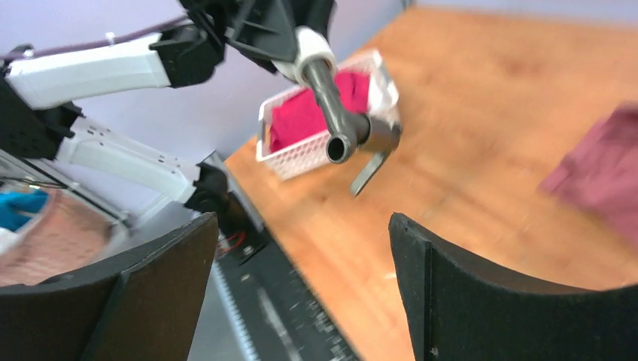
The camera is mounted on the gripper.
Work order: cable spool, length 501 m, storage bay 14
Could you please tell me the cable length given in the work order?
501 m
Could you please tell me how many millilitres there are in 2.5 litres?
2,500 millilitres
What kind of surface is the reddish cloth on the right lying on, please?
A light brown wooden surface
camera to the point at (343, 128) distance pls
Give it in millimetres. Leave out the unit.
224
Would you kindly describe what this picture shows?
A robot arm reaches over a wooden surface near a white basket holding something red, with a dark reddish cloth to the right and black gripper fingers in the foreground.
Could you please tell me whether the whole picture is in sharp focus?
No, much of the picture is soft and blurry, especially the background.
